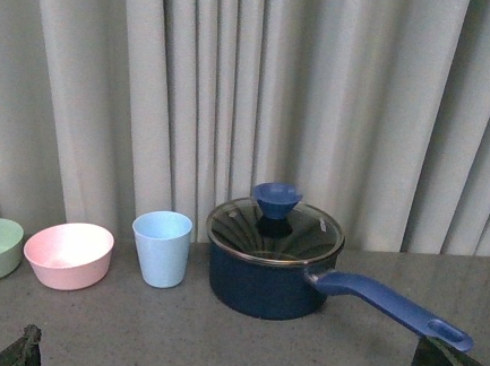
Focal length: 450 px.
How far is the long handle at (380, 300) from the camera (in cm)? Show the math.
True span ≈ 16.4 cm
Endpoints: (317, 273), (472, 340)
Span in pixels = √((472 − 317)² + (340 − 273)²) = 169 px
Distance from the camera = focal length × true span ÷ span in pixels = 450 × 16.4 ÷ 169 = 43.7 cm
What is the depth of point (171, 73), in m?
0.568
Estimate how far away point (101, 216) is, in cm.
68.4
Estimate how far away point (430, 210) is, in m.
0.652
